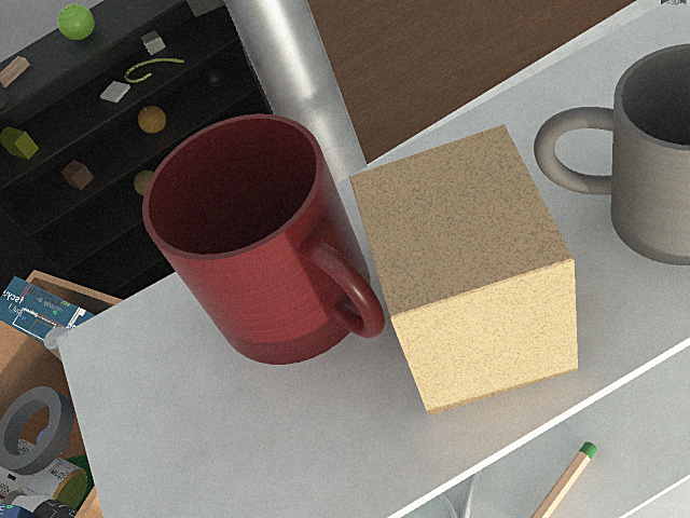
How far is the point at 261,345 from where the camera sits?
38.1 centimetres

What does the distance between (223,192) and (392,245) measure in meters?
0.13

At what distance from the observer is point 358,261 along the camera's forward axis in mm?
388

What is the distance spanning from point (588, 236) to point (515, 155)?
0.10 m

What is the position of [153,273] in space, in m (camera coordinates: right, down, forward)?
(-0.560, 0.043, 2.248)

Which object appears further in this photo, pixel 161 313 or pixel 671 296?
pixel 161 313

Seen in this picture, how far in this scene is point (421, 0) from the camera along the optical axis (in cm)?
270.2

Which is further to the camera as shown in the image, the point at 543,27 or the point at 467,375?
the point at 543,27

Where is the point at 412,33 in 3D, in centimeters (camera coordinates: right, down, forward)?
(22.8, -76.2, 260.5)

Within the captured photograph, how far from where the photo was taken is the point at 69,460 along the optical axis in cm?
108.2

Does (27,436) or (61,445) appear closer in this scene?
(61,445)

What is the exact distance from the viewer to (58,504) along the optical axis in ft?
3.11

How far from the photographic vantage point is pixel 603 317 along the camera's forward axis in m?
0.36

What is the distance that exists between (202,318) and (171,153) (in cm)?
10.1

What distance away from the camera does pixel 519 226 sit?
0.30 meters

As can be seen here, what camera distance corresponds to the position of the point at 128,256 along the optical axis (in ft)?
6.90

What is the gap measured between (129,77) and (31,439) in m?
0.98
